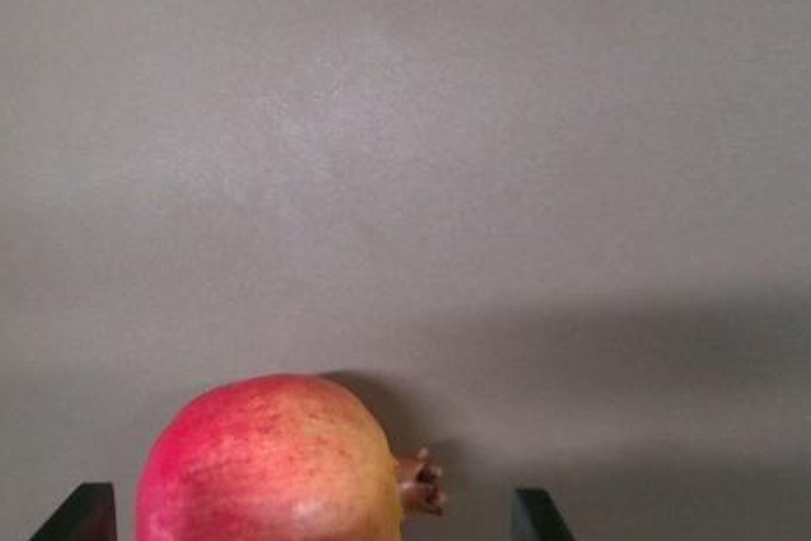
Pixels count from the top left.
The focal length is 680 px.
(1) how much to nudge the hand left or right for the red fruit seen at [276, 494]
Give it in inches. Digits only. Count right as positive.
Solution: -0.4
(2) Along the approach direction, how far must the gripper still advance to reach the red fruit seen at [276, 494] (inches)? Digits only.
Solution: 0.3
